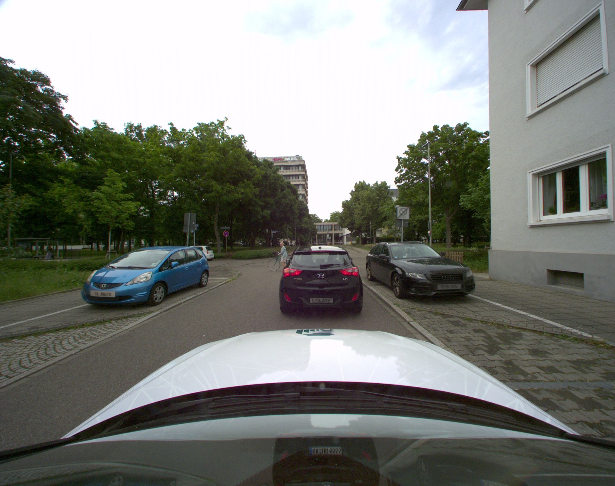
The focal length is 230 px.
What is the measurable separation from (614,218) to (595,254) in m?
0.82

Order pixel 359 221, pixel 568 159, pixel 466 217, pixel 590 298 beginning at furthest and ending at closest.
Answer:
pixel 359 221
pixel 466 217
pixel 568 159
pixel 590 298

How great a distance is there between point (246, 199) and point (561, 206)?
24543 millimetres

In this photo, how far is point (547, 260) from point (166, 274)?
10.3 m

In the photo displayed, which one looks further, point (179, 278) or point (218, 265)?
point (218, 265)

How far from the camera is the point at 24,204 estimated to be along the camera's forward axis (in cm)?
752

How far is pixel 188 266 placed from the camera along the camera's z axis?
7.57 metres

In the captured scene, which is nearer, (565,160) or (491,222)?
(565,160)

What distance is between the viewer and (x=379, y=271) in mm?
7251

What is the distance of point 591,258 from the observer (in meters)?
5.15

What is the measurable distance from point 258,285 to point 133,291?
3885 mm

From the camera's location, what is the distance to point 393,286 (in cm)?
621

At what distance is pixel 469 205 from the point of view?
16449 mm

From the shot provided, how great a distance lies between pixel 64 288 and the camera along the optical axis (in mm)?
7549

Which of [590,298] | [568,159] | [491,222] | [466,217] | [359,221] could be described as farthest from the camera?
[359,221]

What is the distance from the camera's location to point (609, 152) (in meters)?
4.88

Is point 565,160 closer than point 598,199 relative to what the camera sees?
No

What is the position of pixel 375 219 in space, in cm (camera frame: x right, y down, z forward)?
(1161, -398, 4190)

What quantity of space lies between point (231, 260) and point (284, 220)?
15294 mm

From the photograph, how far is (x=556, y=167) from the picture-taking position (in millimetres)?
6088

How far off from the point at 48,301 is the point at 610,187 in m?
13.8

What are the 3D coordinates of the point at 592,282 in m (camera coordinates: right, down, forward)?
(6.29, 0.91, 5.15)

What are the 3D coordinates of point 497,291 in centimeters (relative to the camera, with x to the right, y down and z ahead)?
(497, 132, 615)
